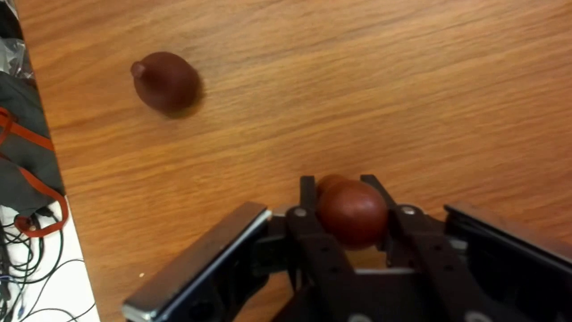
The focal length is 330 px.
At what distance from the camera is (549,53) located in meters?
0.17

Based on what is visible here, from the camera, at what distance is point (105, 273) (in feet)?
0.65

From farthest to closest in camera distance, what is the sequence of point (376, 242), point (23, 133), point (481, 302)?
1. point (23, 133)
2. point (376, 242)
3. point (481, 302)

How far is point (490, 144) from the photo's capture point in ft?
0.58

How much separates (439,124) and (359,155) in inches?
1.81

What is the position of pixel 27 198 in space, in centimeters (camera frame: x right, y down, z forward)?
(-73.7, 10.1, 92.7)

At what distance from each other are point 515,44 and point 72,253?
1196mm

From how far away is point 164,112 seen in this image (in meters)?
0.19

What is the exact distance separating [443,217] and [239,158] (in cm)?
11.6

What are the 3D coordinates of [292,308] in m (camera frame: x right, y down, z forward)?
(0.001, 0.037, 0.083)

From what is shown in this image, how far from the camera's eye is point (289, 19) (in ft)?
0.60

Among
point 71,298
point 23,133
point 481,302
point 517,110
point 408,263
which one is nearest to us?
point 481,302

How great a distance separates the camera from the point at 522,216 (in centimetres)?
17.7

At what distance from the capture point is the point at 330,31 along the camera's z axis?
0.593 feet

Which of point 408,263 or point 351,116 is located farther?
point 351,116

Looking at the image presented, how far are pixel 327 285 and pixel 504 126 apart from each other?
0.494 feet

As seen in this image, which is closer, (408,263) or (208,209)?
(408,263)

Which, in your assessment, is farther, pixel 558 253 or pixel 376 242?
pixel 376 242

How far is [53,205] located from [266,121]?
1074mm

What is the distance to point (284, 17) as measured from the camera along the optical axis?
0.18 metres

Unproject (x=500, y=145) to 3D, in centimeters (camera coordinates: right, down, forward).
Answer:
(11.4, -0.9, 17.6)

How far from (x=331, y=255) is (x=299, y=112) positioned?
10.6 centimetres

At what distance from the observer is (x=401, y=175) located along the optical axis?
18.1 cm
